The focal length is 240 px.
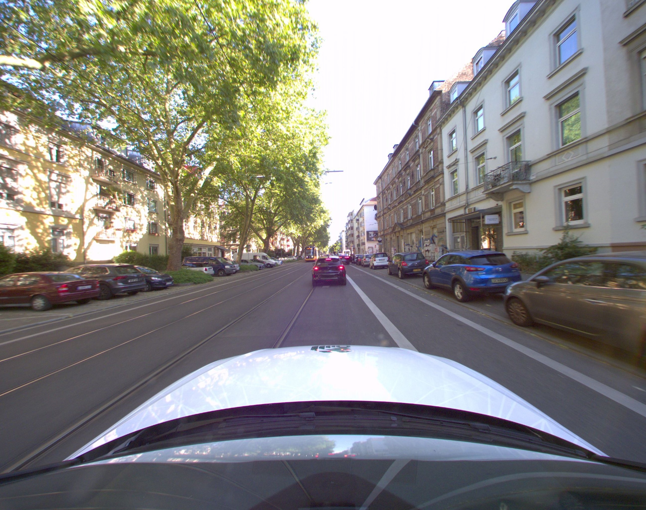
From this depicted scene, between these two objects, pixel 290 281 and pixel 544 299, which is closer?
pixel 544 299

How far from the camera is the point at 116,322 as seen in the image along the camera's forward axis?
6317 millimetres

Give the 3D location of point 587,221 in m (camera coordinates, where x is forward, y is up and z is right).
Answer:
(9.68, 1.26, 10.40)

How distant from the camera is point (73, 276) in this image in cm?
989

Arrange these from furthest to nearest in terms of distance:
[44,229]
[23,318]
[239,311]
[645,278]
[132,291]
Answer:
[44,229], [132,291], [23,318], [239,311], [645,278]

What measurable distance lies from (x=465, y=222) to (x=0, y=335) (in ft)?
72.8

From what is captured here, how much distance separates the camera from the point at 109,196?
79.6 feet

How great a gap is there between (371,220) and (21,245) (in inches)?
2330

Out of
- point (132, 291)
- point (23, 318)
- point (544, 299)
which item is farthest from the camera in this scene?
point (132, 291)

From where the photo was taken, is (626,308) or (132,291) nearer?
(626,308)

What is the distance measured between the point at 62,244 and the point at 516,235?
1315 inches

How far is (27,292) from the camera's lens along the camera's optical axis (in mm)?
8900

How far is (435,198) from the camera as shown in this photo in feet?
74.1

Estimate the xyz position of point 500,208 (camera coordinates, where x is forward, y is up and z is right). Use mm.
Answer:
(14299, 2632, 10229)

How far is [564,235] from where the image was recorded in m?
10.4

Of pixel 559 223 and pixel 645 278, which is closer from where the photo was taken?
pixel 645 278

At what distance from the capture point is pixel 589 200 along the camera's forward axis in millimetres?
9573

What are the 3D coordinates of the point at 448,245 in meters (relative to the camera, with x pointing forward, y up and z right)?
(20.58, 0.67, 10.32)

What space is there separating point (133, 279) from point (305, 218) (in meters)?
31.7

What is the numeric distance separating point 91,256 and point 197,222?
63.0ft

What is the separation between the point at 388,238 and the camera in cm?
4103

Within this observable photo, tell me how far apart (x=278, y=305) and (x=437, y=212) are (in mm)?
19677

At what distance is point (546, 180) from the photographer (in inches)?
450
